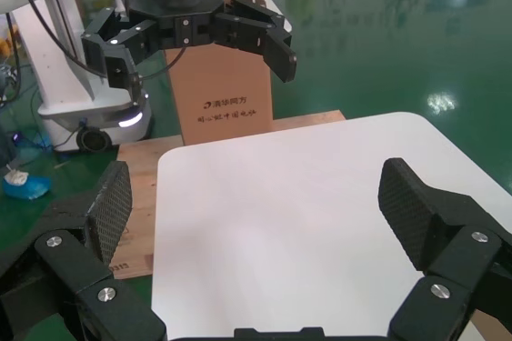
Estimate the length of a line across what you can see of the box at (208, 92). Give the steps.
Physical size ≈ 35.9 cm
Opposite edges: (174, 98), (270, 83)
Size in the image = √((270 - 174)² + (98 - 83)²) = 97 px
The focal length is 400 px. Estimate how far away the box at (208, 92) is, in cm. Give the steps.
Distance from the camera = focal length · physical size / size in the image = 400 · 35.9 / 97 = 148.0 cm
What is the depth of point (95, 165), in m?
2.196
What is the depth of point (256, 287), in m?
0.517
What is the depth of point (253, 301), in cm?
50.0
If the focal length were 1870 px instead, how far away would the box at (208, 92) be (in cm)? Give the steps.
Distance from the camera = focal length · physical size / size in the image = 1870 · 35.9 / 97 = 692.1 cm
